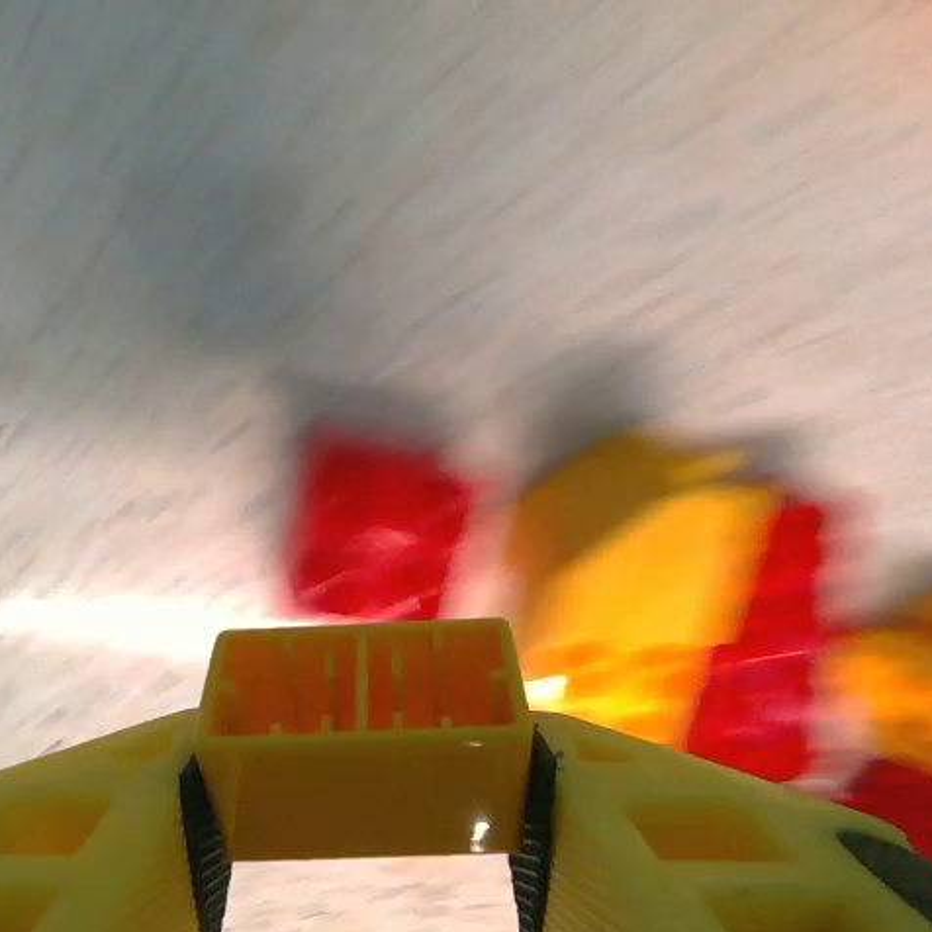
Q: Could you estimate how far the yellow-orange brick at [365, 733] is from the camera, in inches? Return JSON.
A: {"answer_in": 3}
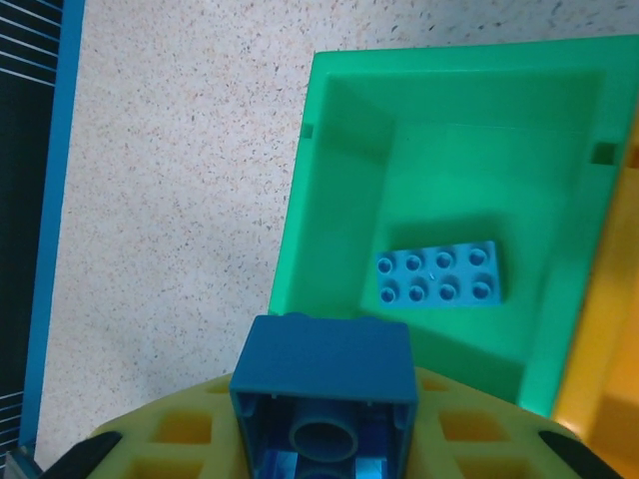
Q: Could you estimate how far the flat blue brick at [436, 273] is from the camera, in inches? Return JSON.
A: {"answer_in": 8}
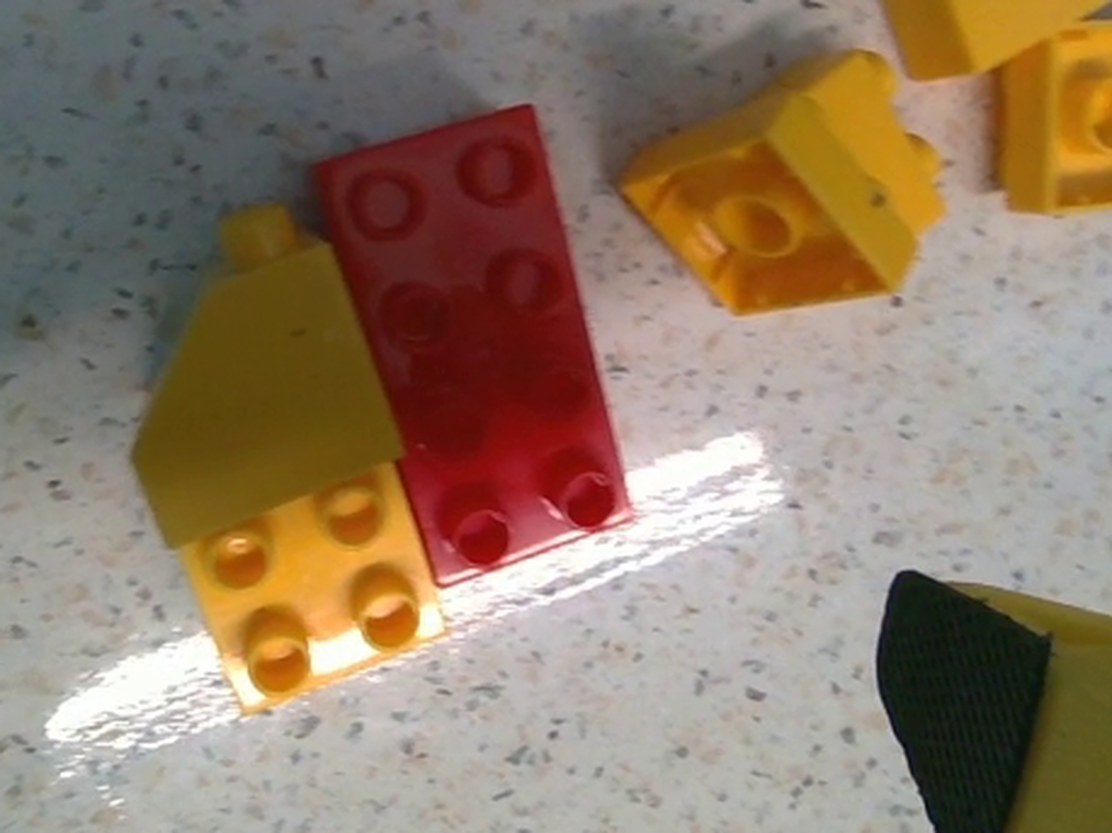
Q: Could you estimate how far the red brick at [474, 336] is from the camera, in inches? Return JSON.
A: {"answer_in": 5}
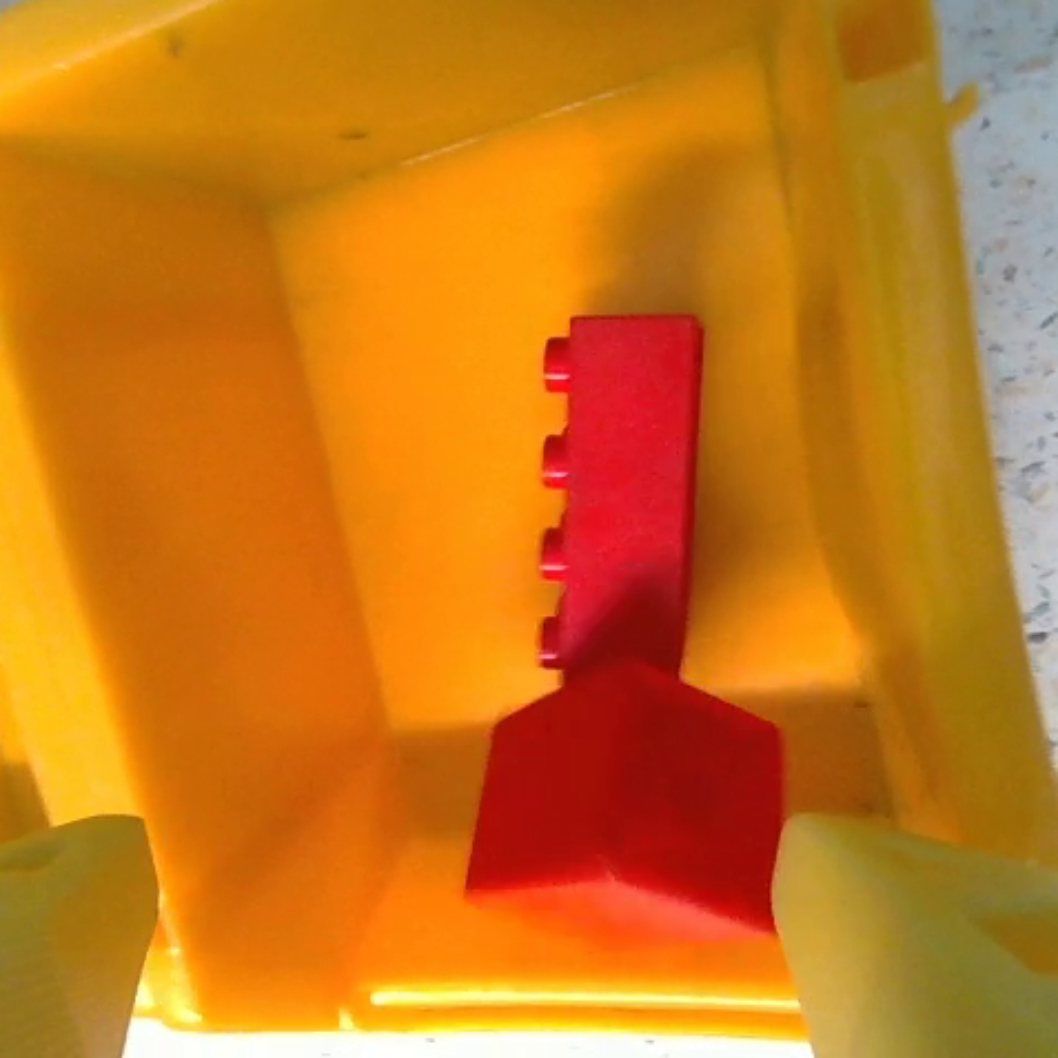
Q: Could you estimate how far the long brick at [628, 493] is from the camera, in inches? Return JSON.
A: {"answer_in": 5}
